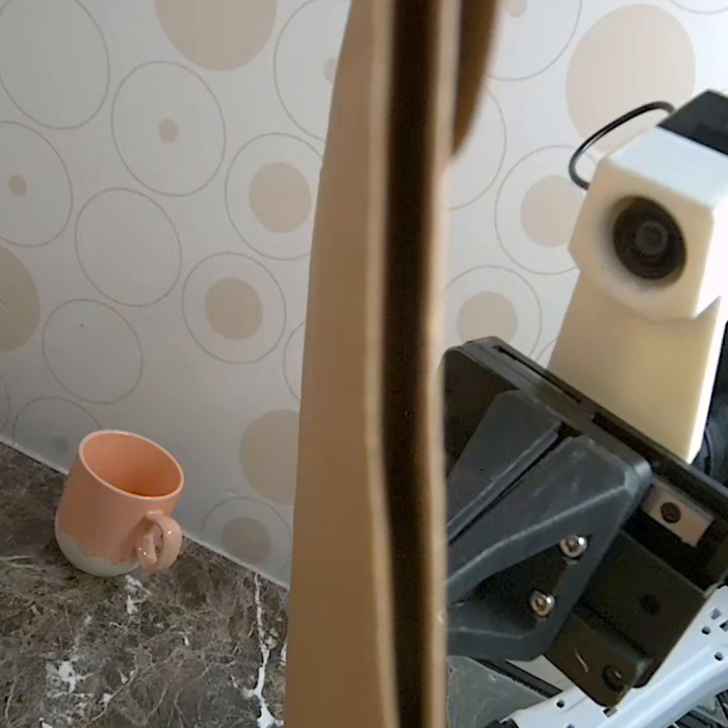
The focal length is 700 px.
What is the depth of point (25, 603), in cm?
55.4
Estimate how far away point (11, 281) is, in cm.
69.6
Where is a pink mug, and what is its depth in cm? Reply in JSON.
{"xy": [128, 502], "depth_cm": 56.9}
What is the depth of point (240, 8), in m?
0.59
